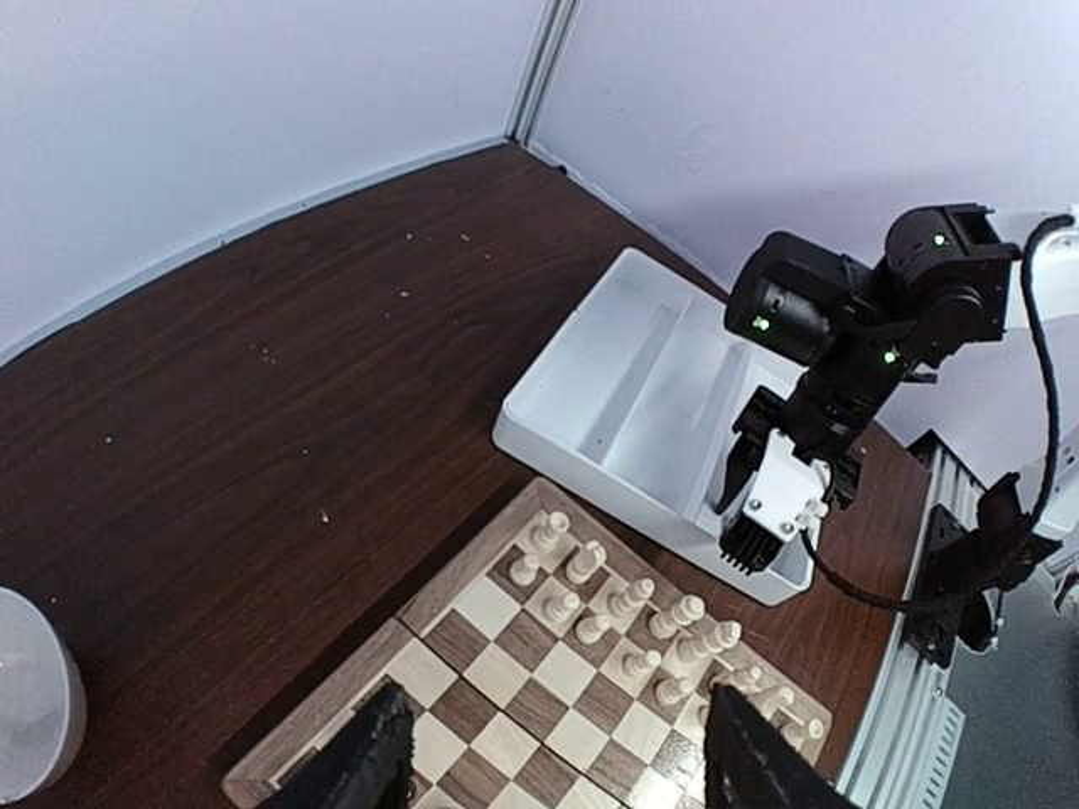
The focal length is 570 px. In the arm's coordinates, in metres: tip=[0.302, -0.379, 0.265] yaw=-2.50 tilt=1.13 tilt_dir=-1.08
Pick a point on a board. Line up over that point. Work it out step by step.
Board: pixel (533, 720)
Going straight down, the gripper lands at: (437, 771)
Error right in the picture: about 0.052 m
Error up in the picture: about 0.035 m
Picture right, in the arm's axes = (cos(yaw), sin(yaw)) = (cos(-2.50), sin(-2.50)) = (-0.801, -0.598)
Picture up, in the arm's axes = (-sin(yaw), cos(yaw)) = (0.598, -0.801)
Move = error right * picture right + error up * picture up = 0.052 * (-0.801, -0.598) + 0.035 * (0.598, -0.801) = (-0.021, -0.059) m
Target = tip + move = (0.302, -0.379) + (-0.021, -0.059) = (0.281, -0.438) m
Distance to move = sqrt((-0.021)^2 + (-0.059)^2) = 0.063 m
Lined up before the move (within 0.02 m)? 0.063 >= 0.02, so no
